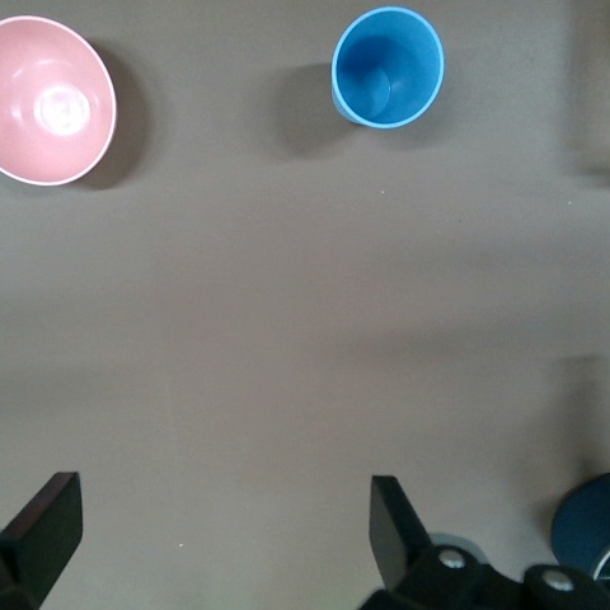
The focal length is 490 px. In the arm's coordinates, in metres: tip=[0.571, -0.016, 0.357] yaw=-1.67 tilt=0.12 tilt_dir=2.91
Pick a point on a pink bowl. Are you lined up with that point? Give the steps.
Pink bowl: pixel (36, 88)
Where the gripper would land: (255, 282)
Gap right in the picture ~ -0.198 m
Gap up in the picture ~ 0.190 m
Picture right, in the arm's axes = (cos(yaw), sin(yaw)) = (cos(-1.67), sin(-1.67)) = (-0.099, -0.995)
Picture up, in the arm's axes = (-sin(yaw), cos(yaw)) = (0.995, -0.099)
Move = gap right * picture right + gap up * picture up = -0.198 * (-0.099, -0.995) + 0.190 * (0.995, -0.099) = (0.209, 0.178) m
Target = tip + move = (0.571, -0.016) + (0.209, 0.178) = (0.780, 0.162) m
Length of the move = sqrt(0.209**2 + 0.178**2) = 0.275 m
Lined up (within 0.02 m)? 0.275 >= 0.02, so no
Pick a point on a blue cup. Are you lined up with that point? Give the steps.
Blue cup: pixel (389, 54)
Where the gripper would land: (255, 282)
Gap right in the picture ~ 0.123 m
Gap up in the picture ~ 0.210 m
Picture right, in the arm's axes = (cos(yaw), sin(yaw)) = (cos(-1.67), sin(-1.67)) = (-0.099, -0.995)
Picture up, in the arm's axes = (-sin(yaw), cos(yaw)) = (0.995, -0.099)
Move = gap right * picture right + gap up * picture up = 0.123 * (-0.099, -0.995) + 0.210 * (0.995, -0.099) = (0.197, -0.143) m
Target = tip + move = (0.571, -0.016) + (0.197, -0.143) = (0.768, -0.159) m
Length of the move = sqrt(0.197**2 + (-0.143)**2) = 0.243 m
Lined up (within 0.02 m)? 0.243 >= 0.02, so no
